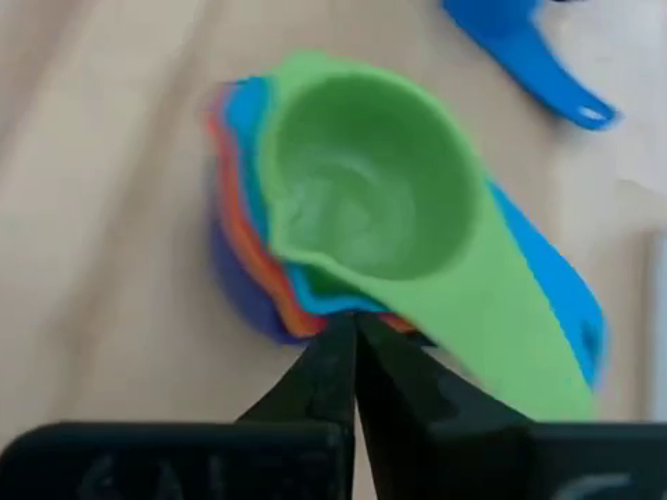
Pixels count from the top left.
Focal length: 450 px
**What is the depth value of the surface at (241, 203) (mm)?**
Approximately 116 mm

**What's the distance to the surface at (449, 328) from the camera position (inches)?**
Approximately 4.8 in

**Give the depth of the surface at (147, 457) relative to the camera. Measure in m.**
Approximately 0.035 m

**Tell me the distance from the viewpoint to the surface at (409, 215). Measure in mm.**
Approximately 139 mm

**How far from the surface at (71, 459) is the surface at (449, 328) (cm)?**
Approximately 10.2 cm

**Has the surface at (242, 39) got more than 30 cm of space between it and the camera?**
No

